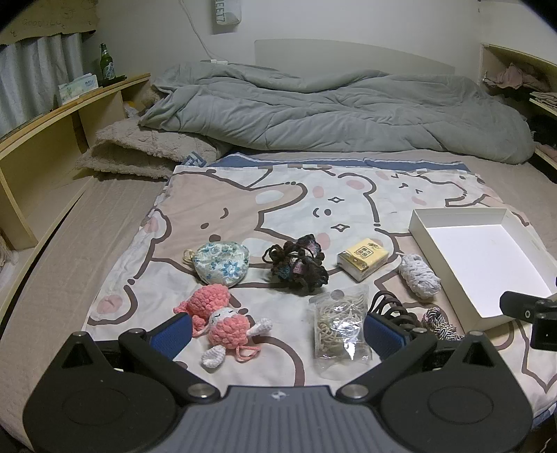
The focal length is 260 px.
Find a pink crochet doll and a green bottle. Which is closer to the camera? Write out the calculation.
Pink crochet doll: pixel (230, 331), depth: about 30.6 cm
Green bottle: pixel (107, 66), depth: about 83.0 cm
Comparison: 30.6 < 83.0
Closer to the camera: pink crochet doll
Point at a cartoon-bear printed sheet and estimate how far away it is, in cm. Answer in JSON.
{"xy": [260, 208], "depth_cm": 56.8}
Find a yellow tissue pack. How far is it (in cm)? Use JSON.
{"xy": [360, 260], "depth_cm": 39.9}
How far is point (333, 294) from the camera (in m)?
0.384
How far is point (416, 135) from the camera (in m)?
0.807
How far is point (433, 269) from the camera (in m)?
0.404
